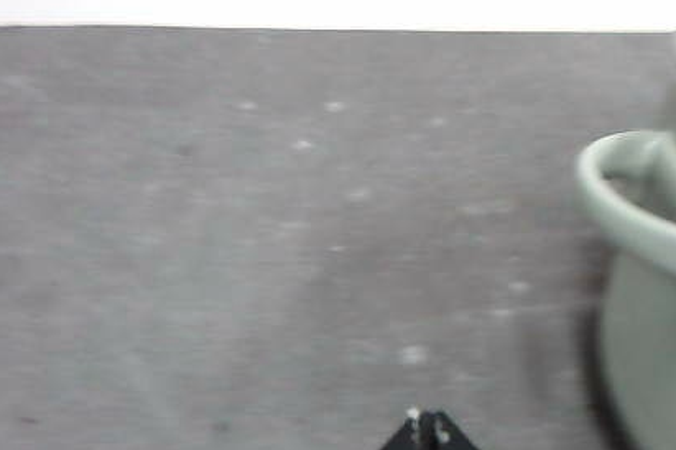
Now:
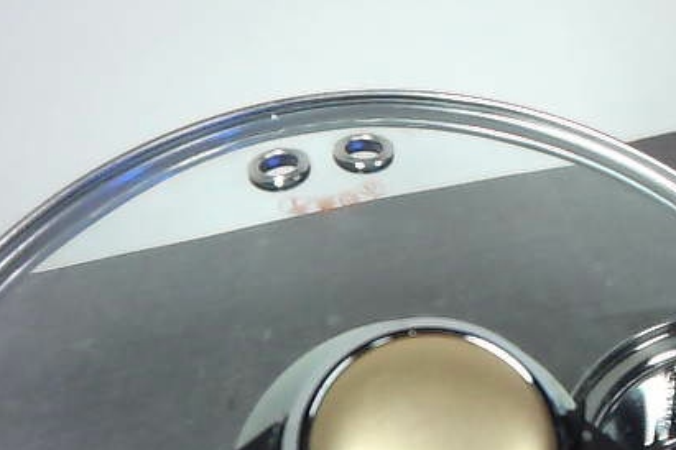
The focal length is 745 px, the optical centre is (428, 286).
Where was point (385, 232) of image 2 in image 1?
[409, 49]
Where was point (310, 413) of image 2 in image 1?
moved
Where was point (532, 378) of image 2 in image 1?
moved
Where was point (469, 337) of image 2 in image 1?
moved
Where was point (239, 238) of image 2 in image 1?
[232, 31]
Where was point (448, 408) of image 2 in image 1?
out of view
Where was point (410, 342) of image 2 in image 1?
moved
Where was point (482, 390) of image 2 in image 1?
moved
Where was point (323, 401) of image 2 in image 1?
moved
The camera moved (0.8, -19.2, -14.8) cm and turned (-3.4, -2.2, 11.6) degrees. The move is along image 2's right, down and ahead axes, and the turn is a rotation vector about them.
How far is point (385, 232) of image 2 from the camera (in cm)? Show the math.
Match in image 1: (409, 49)
Lens distortion: small
With the camera's turn undone = (409, 49) rotated by (3.4, 2.2, -11.6) degrees = (385, 6)
Disparity in y = 6 - 232 = -226 px
Pixels from centre = 6 - 286 = -280 px
Depth = (focal length * move down - pixels from centre * move ahead) / disparity = (745 * (-19.2) - (-280) * (-14.8)) / (-226) = (-14304 - 4144) / (-226) = -18448 / (-226) = 81.6 cm
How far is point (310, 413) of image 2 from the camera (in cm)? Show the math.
Match in image 1: it moved, so can't triangulate
Depth by eye ~ 10.7 cm
